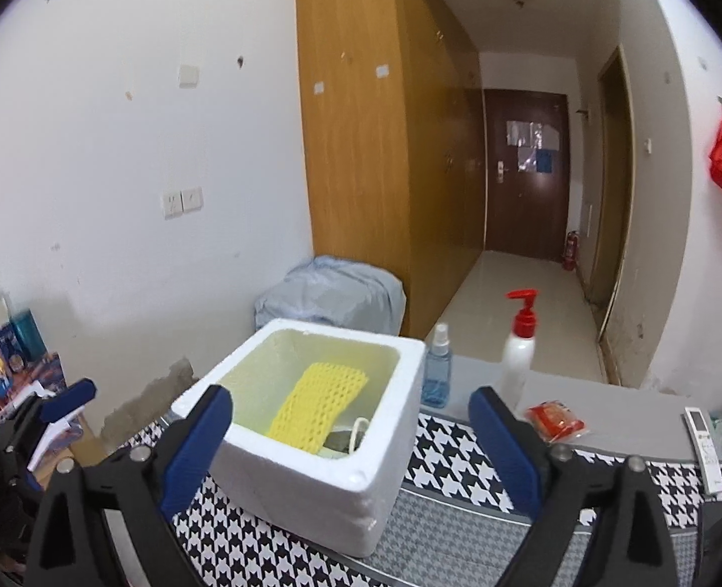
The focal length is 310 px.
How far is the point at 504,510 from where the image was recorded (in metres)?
0.252

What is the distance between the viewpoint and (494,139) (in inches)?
121.46

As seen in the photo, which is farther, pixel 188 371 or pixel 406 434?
pixel 188 371

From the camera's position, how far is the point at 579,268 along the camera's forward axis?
8.899 feet

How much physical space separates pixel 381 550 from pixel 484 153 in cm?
383.8

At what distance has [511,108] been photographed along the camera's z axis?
281.1 cm

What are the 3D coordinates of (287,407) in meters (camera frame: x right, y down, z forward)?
(-0.070, 0.109, 0.274)

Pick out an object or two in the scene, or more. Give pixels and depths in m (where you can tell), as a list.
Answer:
- red packet (553, 420): 0.336 m
- remote (704, 441)
- white foam box (318, 492): 0.170 m
- red-pump white bottle (517, 356): 0.311 m
- yellow foam net (318, 407)
- small blue spray bottle (437, 369): 0.406 m

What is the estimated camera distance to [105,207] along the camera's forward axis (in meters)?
0.736

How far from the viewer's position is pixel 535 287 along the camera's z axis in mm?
2600

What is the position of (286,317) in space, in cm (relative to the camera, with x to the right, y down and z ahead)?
(-32.2, 10.2, 130.7)

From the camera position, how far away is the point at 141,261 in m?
0.900

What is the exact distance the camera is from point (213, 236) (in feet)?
3.827

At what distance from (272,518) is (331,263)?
4.829ft

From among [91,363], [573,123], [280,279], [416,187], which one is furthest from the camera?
[573,123]

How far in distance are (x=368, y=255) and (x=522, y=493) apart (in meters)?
1.560

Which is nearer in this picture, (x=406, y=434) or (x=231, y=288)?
(x=406, y=434)

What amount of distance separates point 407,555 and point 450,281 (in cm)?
220.4
